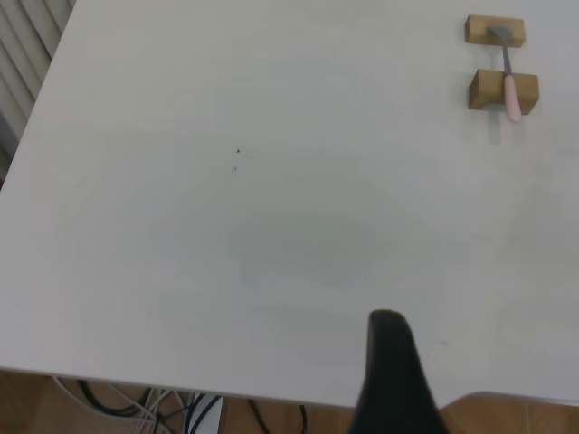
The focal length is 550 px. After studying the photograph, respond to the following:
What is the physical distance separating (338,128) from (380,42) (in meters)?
0.128

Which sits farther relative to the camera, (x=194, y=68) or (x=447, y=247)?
(x=194, y=68)

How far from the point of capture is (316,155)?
0.551m

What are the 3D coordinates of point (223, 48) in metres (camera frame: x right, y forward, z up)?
(-0.080, 0.612, 0.193)

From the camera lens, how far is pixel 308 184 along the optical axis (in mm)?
536

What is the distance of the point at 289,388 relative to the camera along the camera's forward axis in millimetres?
450

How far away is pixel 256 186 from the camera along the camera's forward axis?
534mm

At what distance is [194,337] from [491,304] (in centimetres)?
25.7

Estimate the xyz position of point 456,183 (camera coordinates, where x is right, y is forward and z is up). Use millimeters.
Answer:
(156, 538, 38)

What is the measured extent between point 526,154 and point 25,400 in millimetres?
1194

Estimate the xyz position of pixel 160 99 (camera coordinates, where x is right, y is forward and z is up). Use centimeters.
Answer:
(-14.0, 58.0, 13.0)

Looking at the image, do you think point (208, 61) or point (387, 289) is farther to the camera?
point (208, 61)

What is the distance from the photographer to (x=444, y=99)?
1.917 ft

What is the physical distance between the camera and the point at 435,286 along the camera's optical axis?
1.609ft

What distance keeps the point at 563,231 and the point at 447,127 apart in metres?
0.149

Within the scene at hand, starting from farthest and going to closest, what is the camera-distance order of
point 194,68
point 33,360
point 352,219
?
point 194,68, point 352,219, point 33,360

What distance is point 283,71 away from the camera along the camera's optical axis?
0.598 meters

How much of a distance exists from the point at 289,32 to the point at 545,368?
1.404ft

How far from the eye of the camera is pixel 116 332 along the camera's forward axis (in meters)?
0.469

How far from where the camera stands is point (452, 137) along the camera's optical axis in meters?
0.563

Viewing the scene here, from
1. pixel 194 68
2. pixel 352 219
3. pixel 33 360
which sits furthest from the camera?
pixel 194 68

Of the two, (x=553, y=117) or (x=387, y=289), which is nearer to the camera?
(x=387, y=289)

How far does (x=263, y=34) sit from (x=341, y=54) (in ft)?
0.296
